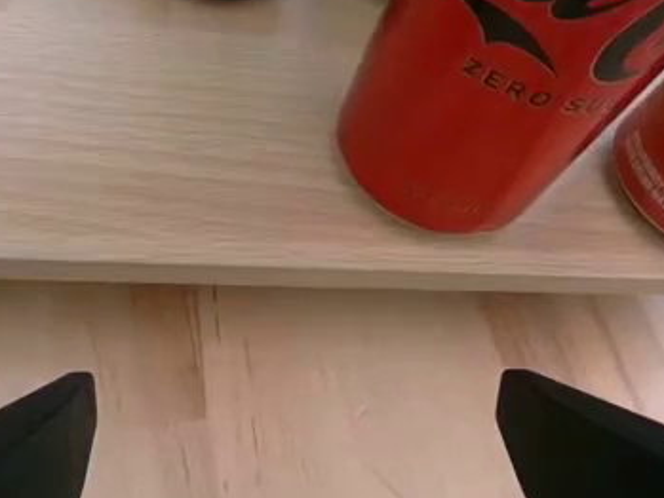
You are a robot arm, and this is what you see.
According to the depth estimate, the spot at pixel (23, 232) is 16 centimeters from the camera.
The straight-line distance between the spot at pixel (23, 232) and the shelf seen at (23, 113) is 4 centimeters.
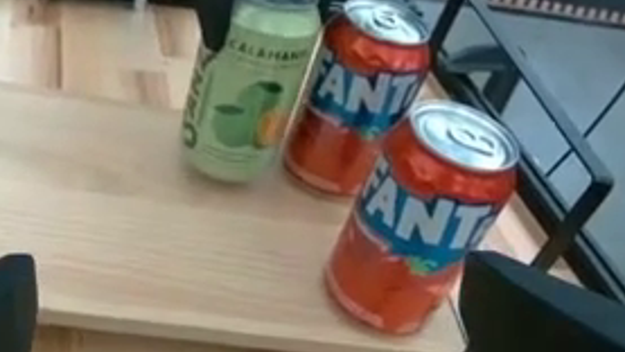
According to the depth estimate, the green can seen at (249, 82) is 43 centimeters from the camera.
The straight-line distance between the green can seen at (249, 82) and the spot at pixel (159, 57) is 26 centimeters.
